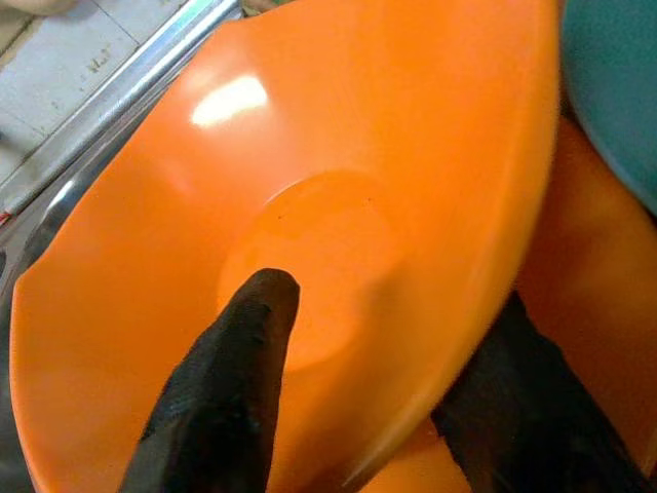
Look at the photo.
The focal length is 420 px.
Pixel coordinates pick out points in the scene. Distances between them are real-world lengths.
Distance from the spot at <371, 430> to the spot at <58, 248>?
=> 178 mm
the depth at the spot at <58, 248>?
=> 185 mm
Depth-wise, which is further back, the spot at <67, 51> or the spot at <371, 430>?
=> the spot at <67, 51>
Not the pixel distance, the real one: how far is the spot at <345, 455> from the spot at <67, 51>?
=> 572 mm
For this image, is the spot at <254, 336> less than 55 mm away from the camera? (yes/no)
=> no
